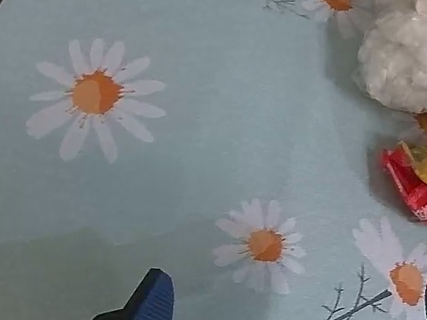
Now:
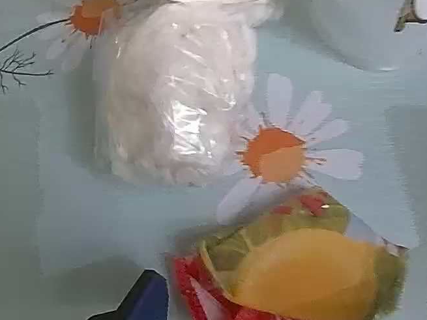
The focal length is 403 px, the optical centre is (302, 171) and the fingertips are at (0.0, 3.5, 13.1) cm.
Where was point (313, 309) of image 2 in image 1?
out of view
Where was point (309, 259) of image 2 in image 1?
out of view
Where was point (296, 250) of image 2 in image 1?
out of view
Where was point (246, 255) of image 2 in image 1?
[426, 157]
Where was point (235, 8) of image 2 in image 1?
out of view
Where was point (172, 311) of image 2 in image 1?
[367, 182]
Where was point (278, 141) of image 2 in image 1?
out of view
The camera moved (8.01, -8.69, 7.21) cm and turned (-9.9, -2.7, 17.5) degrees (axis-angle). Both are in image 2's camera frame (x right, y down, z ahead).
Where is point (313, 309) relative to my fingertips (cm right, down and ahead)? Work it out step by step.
Same point in image 1: out of view, so can't triangulate
Estimated depth ≈ 11.5 cm
Right of the camera ≈ 0.3 cm
Down from the camera ≈ 4.1 cm
From the fingertips = (right, down, depth) − fingertips = (0.3, 4.1, 11.5) − (0.0, 3.5, 13.1) = (0.3, 0.6, -1.6) cm
Between the fingers? yes
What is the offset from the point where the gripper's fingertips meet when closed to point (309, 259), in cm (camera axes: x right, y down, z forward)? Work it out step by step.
Same point in image 1: out of view, so can't triangulate
Estimated depth ≈ 12.0 cm
Right of the camera = (x − centre x) × depth / focal length = (309 − 302) × 12.0 / 403 = 0.2 cm
Down from the camera = (y − centre y) × depth / focal length = (259 − 171) × 12.0 / 403 = 2.6 cm
From the fingertips = (right, down, depth) − fingertips = (0.2, 2.6, 12.0) − (0.0, 3.5, 13.1) = (0.2, -0.9, -1.1) cm
Between the fingers? maybe
